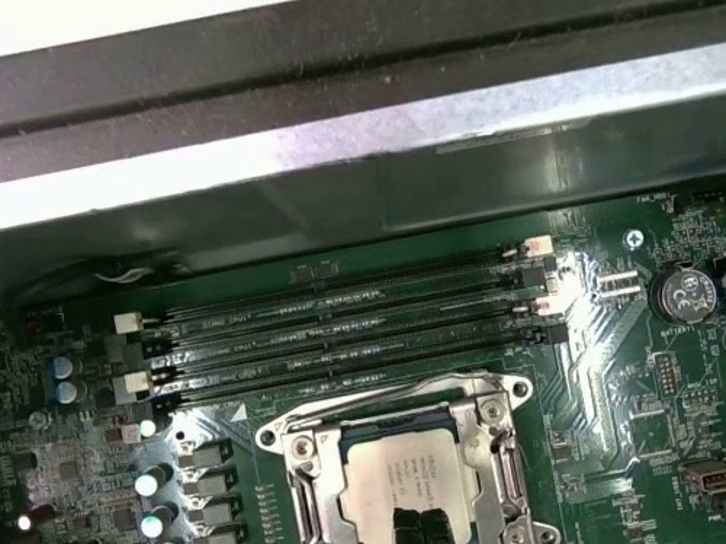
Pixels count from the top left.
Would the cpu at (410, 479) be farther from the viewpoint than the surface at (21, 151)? Yes.
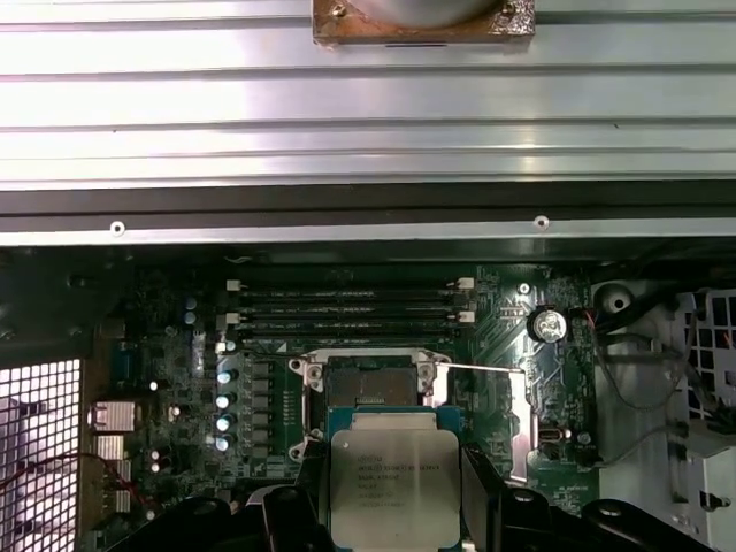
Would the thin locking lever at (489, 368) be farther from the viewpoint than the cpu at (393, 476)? Yes.
